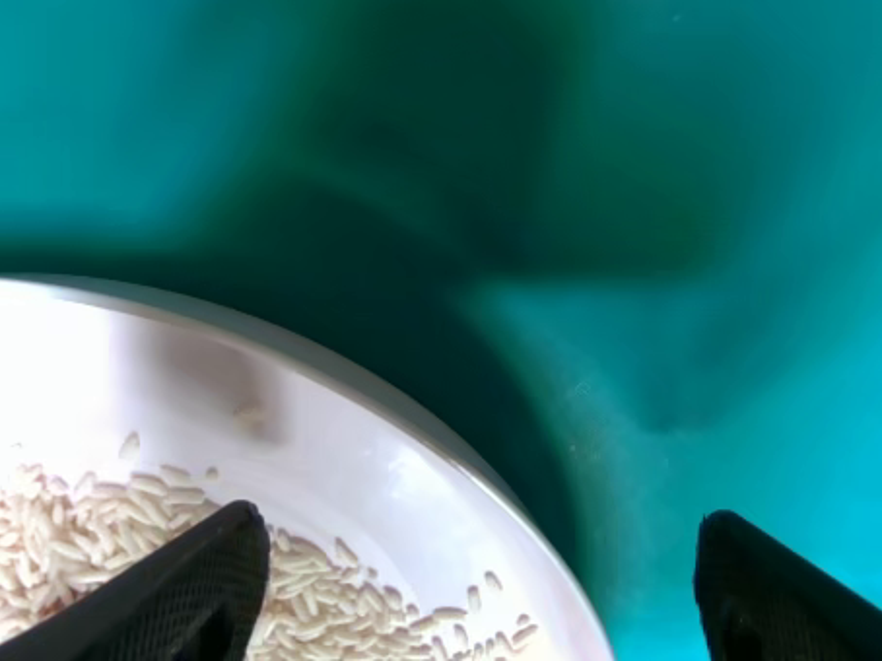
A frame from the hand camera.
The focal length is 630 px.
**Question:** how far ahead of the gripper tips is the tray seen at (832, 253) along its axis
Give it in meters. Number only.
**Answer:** 0.021

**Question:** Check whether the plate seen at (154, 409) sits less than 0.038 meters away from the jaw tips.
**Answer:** No

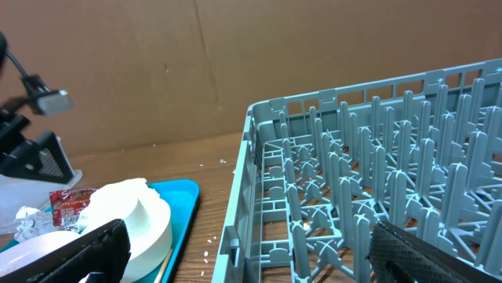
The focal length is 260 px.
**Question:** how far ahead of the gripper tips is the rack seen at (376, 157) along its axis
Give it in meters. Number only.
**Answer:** 0.188

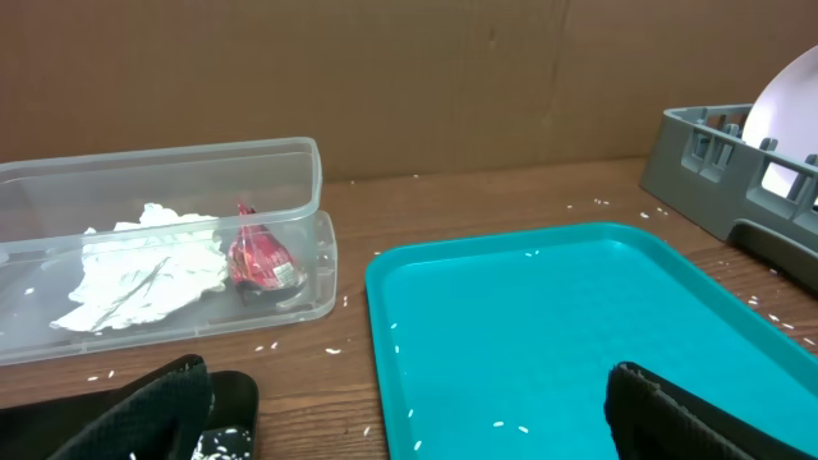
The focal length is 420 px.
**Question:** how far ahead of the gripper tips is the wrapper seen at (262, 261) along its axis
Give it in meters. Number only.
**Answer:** 0.215

